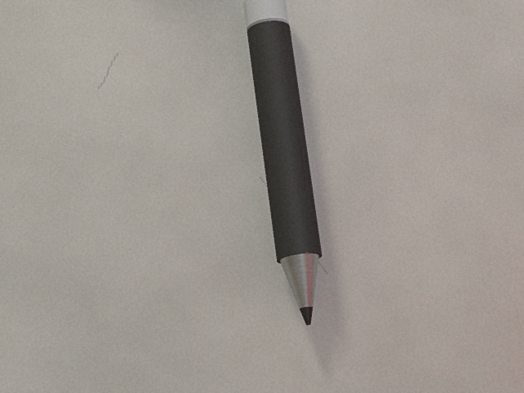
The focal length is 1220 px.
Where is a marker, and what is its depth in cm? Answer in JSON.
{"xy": [284, 147], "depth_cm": 41.1}
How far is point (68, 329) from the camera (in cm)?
40.3
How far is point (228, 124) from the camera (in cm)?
42.8
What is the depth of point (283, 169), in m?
0.409
